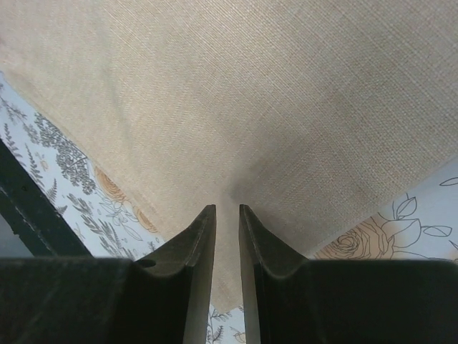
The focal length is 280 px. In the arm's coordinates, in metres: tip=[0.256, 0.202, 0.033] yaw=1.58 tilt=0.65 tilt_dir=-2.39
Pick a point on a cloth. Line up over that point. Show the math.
Cloth: at (304, 111)
Where the gripper would land: (240, 197)
Error right in the image ≈ 0.032 m
Error up in the image ≈ 0.053 m
Image right, in the arm's axes = (cos(yaw), sin(yaw)) = (cos(1.58), sin(1.58)) = (-0.009, 1.000)
Image up, in the arm's axes = (-sin(yaw), cos(yaw)) = (-1.000, -0.009)
Move = error right · image right + error up · image up = 0.032 · (-0.009, 1.000) + 0.053 · (-1.000, -0.009) = (-0.053, 0.032) m
Goal = tip + move = (0.256, 0.202) + (-0.053, 0.032) = (0.203, 0.234) m
Length of the move = √((-0.053)² + 0.032²) = 0.062 m
Already lined up (within 0.02 m)? 0.062 ≥ 0.02, so no
